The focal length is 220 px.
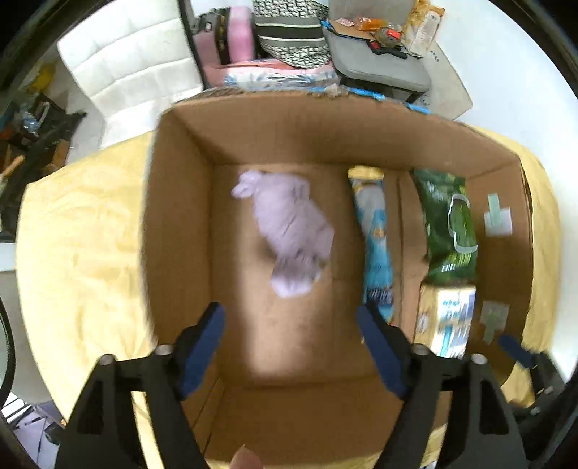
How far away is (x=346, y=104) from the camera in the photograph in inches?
4.68

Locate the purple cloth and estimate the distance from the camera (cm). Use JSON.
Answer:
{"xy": [289, 231], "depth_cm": 16.9}

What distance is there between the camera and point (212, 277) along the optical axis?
206 mm

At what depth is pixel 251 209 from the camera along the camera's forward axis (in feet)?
0.696

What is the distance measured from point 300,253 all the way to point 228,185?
0.344 ft

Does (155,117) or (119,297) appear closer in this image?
(119,297)

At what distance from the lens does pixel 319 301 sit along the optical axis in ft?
0.709

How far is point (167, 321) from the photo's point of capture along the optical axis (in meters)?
0.118

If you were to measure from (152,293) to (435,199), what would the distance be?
0.841 ft

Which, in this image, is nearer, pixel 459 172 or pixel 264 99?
pixel 264 99

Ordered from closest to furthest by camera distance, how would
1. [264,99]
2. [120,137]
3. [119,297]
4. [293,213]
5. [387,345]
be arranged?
[387,345] → [264,99] → [293,213] → [119,297] → [120,137]

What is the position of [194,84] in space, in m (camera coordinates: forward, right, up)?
(0.494, -0.298, 0.488)

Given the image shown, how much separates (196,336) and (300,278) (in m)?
0.109

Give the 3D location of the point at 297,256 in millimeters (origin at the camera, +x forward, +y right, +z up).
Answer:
(167, 4, -9)

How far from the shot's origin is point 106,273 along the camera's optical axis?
19.8 centimetres

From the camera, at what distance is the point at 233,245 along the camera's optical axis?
0.210m

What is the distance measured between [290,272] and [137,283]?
177 millimetres

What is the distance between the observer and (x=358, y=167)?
0.210m
